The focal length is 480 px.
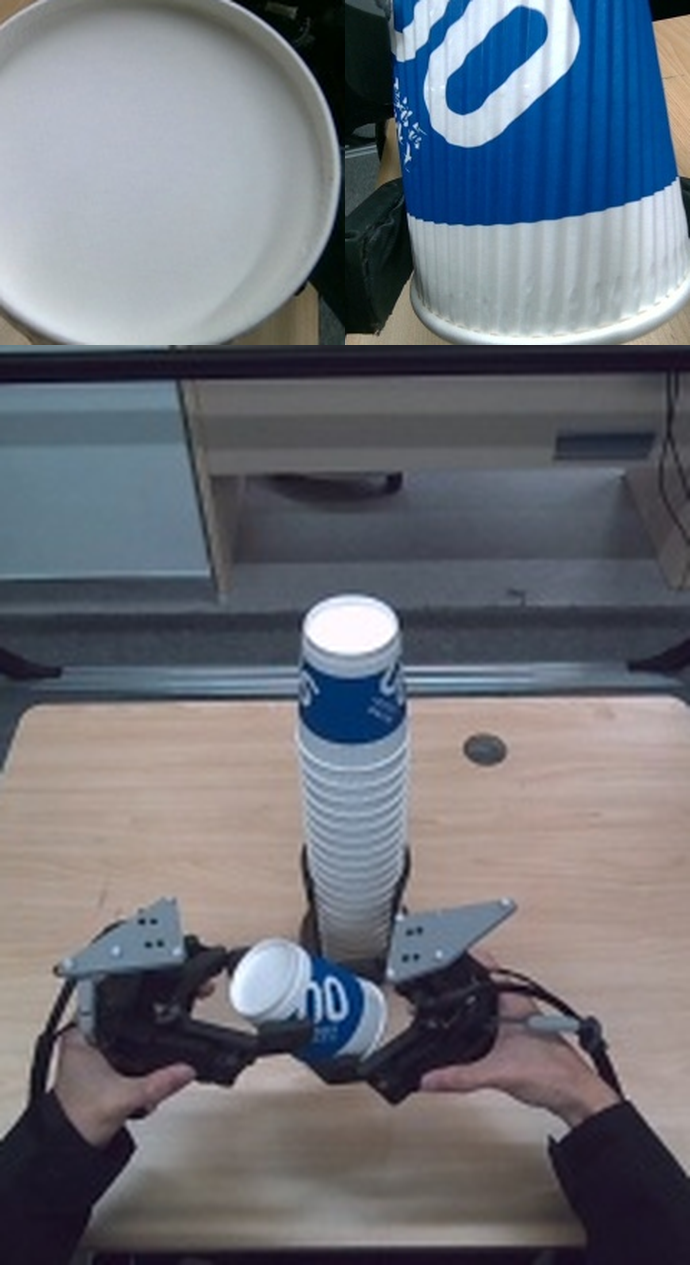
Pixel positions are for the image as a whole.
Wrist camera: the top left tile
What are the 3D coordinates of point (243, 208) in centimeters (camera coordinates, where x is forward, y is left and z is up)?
(7.7, -1.0, -0.5)

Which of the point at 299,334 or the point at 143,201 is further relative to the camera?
the point at 299,334

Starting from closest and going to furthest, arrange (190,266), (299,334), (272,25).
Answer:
(190,266) → (272,25) → (299,334)

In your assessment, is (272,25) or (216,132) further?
(272,25)

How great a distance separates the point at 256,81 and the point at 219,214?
2.3cm

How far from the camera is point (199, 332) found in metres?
0.070

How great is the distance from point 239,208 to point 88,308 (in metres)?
0.027

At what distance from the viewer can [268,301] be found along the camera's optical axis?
0.232 feet

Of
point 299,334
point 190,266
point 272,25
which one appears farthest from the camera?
point 299,334

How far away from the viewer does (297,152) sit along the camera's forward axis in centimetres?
8.0

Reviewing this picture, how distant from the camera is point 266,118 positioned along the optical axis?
81 millimetres

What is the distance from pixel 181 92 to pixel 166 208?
0.019 meters

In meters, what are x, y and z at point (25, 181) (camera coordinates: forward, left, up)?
(0.073, 0.023, -0.001)

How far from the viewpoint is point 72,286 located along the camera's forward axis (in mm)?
69

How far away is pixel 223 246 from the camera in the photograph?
0.247 feet

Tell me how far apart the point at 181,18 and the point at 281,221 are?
3.6 centimetres

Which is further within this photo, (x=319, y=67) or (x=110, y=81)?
(x=319, y=67)

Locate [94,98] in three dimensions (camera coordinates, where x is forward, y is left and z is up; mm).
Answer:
(77, 13, 12)

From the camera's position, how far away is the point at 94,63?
0.078m

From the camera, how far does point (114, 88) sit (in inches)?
3.07

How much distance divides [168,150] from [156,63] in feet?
0.048

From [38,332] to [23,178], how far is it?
2.3 cm

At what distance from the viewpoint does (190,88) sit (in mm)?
80
